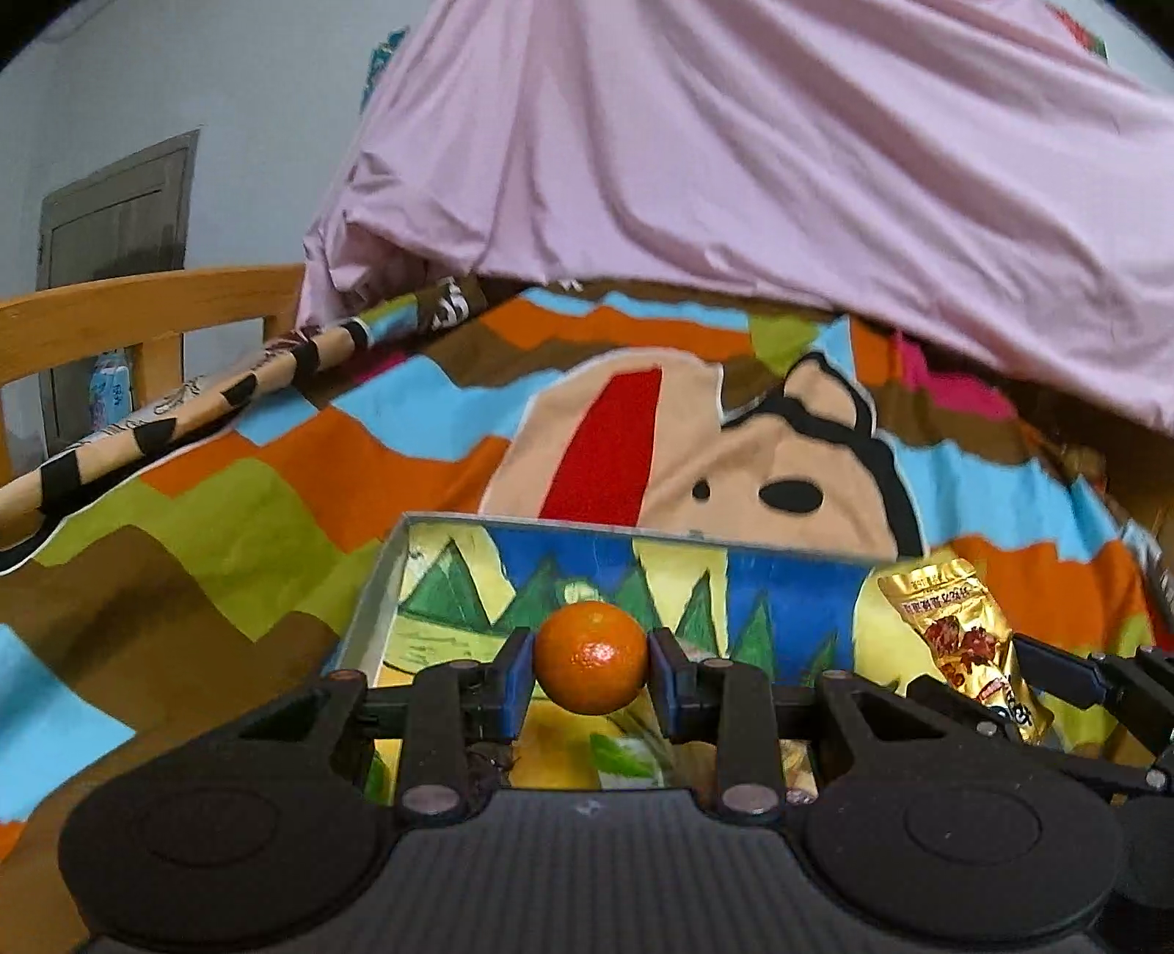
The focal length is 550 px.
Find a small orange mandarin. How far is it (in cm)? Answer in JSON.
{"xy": [591, 657], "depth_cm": 13.7}
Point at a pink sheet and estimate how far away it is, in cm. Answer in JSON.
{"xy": [734, 147], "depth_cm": 50.5}
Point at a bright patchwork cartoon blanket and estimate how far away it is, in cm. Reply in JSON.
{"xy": [294, 470], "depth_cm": 24.7}
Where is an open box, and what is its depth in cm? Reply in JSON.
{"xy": [456, 529], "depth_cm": 27.3}
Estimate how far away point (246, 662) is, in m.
0.165
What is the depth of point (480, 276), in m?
0.591
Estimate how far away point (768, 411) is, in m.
0.362
